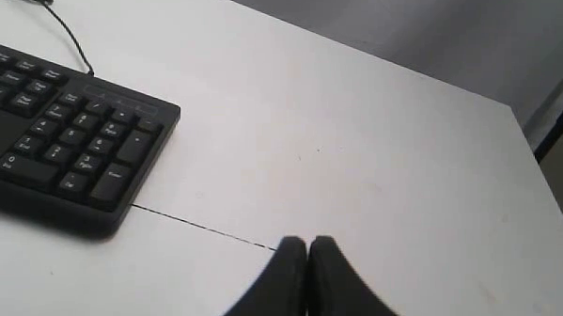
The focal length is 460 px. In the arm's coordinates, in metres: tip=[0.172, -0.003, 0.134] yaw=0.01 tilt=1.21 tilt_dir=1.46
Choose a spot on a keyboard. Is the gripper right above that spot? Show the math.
Keyboard: at (85, 138)
Spot straight below the gripper: below the image
Offset right in the image ≈ -0.107 m
Offset up in the image ≈ 0.180 m
Image right, in the arm's axes = (cos(yaw), sin(yaw)) = (cos(0.01), sin(0.01)) = (1.000, 0.010)
Image up, in the arm's axes = (-sin(yaw), cos(yaw)) = (-0.010, 1.000)
Move = offset right × image right + offset up × image up = -0.107 × (1.000, 0.010) + 0.180 × (-0.010, 1.000) = (-0.109, 0.179) m
Goal = tip + move = (0.172, -0.003) + (-0.109, 0.179) = (0.063, 0.176) m
Distance to move = √((-0.109)² + 0.179²) = 0.210 m
Lined up (within 0.02 m)? 0.210 ≥ 0.02, so no
